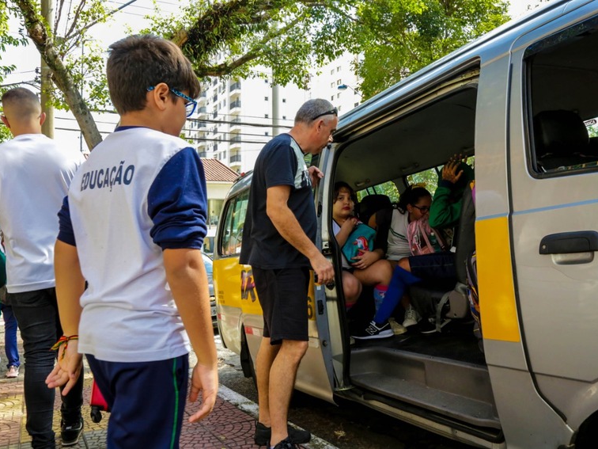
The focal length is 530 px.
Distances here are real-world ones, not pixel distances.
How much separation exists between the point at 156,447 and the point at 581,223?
1598 mm

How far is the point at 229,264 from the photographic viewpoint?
15.9 feet

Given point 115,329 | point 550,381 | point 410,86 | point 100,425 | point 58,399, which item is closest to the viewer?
point 115,329

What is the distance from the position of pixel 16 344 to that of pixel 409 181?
4759mm

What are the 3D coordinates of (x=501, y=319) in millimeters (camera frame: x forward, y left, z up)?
(2181, -830, -390)

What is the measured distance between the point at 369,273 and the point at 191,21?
847 cm

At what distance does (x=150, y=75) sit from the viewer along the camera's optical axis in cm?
164

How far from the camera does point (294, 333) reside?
3095 mm

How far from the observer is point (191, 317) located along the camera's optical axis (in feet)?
4.98

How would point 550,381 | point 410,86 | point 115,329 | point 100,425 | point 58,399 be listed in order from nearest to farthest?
1. point 115,329
2. point 550,381
3. point 410,86
4. point 100,425
5. point 58,399

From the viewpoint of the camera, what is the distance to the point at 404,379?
3.37 m

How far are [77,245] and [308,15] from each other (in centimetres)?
1060

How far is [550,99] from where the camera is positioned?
261 centimetres

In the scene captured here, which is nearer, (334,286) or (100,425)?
(334,286)

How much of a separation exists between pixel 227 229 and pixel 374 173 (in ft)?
5.57

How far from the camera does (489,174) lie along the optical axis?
7.49ft

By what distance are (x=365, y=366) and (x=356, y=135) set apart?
1562mm

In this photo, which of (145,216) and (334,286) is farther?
(334,286)

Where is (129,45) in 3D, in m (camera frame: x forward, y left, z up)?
(1.67, 0.53, 0.55)

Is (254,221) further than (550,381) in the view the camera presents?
Yes

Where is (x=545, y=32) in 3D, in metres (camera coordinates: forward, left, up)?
(2.13, -0.99, 0.77)

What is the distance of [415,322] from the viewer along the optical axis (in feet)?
14.1

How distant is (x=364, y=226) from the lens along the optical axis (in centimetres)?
442
